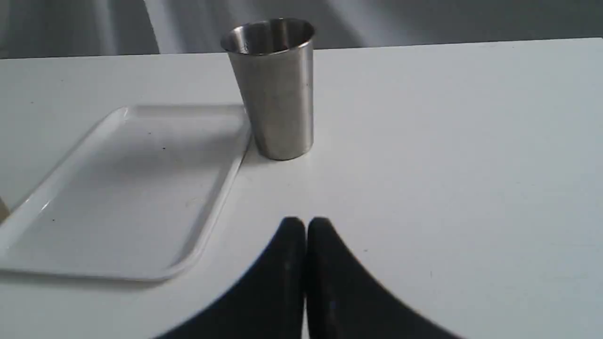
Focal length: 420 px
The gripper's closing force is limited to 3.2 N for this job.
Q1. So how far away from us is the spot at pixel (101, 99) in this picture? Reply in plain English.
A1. It's roughly 588 millimeters from the lens.

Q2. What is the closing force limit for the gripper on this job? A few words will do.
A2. 3.2 N

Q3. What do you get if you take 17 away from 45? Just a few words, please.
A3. 28

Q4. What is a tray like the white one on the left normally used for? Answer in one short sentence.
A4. It is normally used for carrying or holding items together.

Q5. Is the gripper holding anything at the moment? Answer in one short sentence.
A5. No, the gripper doesn't appear to be holding anything.

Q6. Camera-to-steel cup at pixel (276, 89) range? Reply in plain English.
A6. Close to 383 millimeters.

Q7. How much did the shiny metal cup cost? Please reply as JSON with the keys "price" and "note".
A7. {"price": null, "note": "The photo can't show what the cup cost."}

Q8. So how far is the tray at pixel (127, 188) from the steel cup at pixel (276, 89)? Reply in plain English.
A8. Approximately 181 millimeters.

